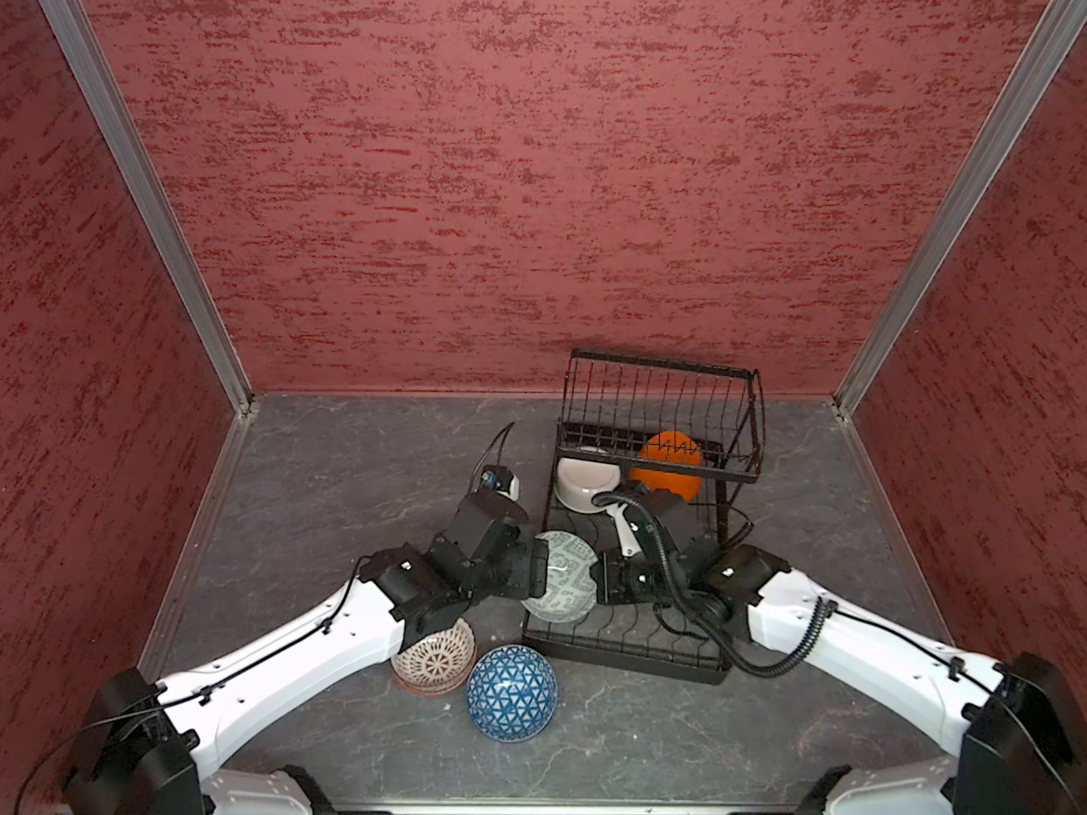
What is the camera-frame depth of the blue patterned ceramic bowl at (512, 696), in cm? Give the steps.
Real size ≈ 11.9 cm
Edges: (478, 729), (545, 662)
Size in the image = √((545 - 478)² + (729 - 662)²) = 95 px
Focal length ≈ 630 px
Distance = focal length × real size / size in the image = 630 × 11.9 / 95 = 78.9 cm
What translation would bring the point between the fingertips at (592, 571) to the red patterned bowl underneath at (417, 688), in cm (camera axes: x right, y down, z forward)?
-22.8, 14.4, -3.2
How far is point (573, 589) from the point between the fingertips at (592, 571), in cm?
4.1
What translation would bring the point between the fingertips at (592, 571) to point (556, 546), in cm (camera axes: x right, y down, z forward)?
-4.8, -3.0, 2.0
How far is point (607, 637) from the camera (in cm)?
92.5
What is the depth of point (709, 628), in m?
0.580
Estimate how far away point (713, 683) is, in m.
0.873
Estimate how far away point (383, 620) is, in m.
0.522
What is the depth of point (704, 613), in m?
0.600
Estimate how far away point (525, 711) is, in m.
0.827
